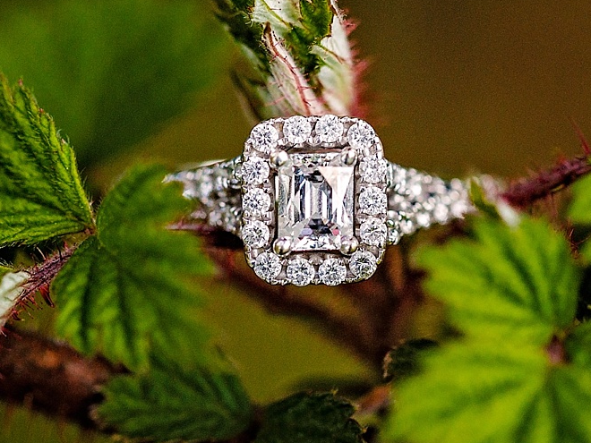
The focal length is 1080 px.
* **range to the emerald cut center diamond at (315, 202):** 7.0 centimetres
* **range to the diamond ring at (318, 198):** 6.9 centimetres
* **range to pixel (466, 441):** 5.0 centimetres
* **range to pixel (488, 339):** 5.3 centimetres
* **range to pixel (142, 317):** 5.8 centimetres
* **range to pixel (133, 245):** 6.1 centimetres
